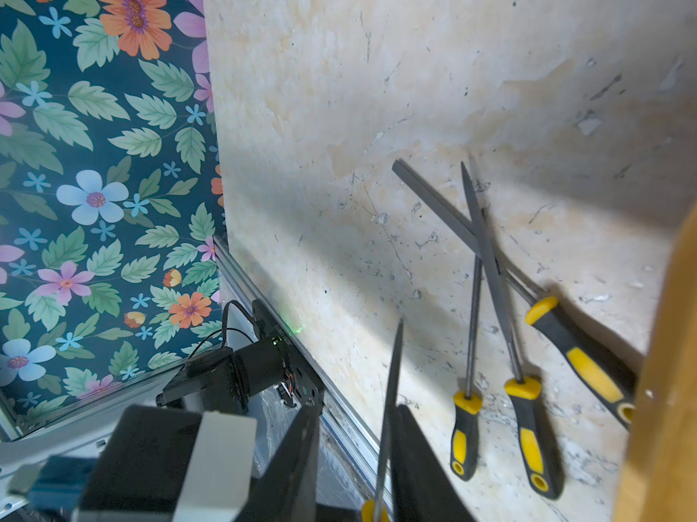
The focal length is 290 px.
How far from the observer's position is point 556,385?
0.509 feet

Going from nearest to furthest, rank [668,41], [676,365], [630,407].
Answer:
1. [676,365]
2. [668,41]
3. [630,407]

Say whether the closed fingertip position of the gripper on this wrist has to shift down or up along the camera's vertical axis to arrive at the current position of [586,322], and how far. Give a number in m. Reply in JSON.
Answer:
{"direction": "up", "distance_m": 0.022}

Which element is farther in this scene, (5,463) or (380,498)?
(5,463)

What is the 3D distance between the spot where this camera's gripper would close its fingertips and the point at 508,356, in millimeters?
119

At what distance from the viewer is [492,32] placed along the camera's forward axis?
13.8 centimetres

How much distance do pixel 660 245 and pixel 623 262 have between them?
0.013m

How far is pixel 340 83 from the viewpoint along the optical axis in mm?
224

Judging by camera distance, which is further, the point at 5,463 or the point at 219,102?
the point at 219,102

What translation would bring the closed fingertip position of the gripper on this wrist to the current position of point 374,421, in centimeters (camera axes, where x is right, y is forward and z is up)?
(2.7, 20.1, -10.1)

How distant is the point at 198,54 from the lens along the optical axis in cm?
48.4

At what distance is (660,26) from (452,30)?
0.082m

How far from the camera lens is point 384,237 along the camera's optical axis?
225 millimetres

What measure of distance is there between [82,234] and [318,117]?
19.30 inches

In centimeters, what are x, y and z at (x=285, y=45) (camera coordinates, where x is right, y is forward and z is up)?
(-5.9, 27.0, 18.9)

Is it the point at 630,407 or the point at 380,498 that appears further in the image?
the point at 380,498

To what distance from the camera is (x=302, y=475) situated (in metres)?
0.077

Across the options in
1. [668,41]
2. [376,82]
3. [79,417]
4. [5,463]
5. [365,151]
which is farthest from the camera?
[79,417]

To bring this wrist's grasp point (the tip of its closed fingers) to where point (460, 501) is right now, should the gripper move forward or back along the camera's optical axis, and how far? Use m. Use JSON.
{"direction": "back", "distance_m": 0.041}

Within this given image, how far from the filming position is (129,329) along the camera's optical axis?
1.949 feet

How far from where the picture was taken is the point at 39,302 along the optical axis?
0.487m

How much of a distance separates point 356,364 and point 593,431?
189 mm

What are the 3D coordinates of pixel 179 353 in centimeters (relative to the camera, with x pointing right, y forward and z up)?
(-39.8, 68.5, -20.1)

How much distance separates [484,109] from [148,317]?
0.697m

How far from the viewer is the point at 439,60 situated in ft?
0.526

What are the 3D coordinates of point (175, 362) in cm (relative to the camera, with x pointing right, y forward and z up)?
(-40.8, 68.7, -22.2)

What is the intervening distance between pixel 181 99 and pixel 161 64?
5.2 cm
